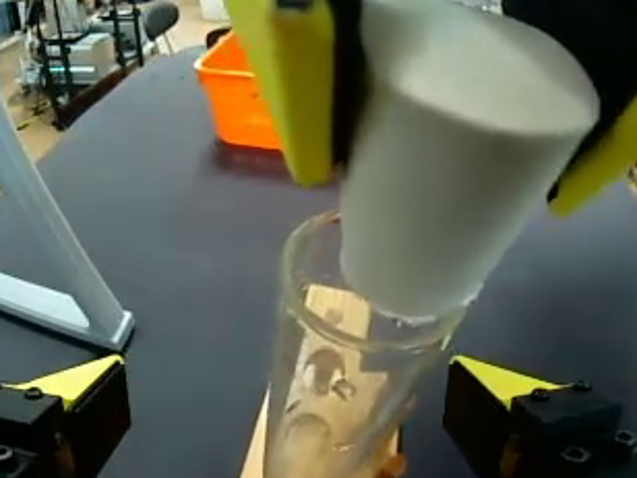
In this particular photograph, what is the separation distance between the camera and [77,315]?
26.2 centimetres

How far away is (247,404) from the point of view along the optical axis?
0.244 metres

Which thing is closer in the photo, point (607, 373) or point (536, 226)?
point (607, 373)

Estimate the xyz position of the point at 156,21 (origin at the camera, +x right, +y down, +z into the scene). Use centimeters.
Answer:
(-67.7, -91.2, 159.9)

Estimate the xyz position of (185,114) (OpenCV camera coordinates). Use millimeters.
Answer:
(-157, -146, 488)

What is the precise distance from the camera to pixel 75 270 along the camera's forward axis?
22.1 centimetres

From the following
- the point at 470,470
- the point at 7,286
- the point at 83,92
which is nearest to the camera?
the point at 470,470

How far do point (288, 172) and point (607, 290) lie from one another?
31.5 cm

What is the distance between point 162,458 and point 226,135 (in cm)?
32.3

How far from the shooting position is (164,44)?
9.096 feet

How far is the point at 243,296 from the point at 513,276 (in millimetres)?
213

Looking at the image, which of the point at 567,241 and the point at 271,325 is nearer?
the point at 271,325

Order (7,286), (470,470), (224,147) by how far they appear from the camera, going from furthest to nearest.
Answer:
(224,147), (7,286), (470,470)

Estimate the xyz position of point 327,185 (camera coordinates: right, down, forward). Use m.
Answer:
(0.009, -0.049, 0.403)

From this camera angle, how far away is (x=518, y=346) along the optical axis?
28.3 centimetres

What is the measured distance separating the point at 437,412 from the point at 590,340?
14.3 centimetres

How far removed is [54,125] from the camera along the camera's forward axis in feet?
6.353

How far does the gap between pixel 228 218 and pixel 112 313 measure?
0.451ft

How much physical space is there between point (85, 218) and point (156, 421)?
0.675 feet

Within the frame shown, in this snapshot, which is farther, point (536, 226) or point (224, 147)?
point (224, 147)

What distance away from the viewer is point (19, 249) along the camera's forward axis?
314 mm

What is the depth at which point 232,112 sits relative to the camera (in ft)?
1.353

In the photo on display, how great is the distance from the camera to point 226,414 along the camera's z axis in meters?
0.238
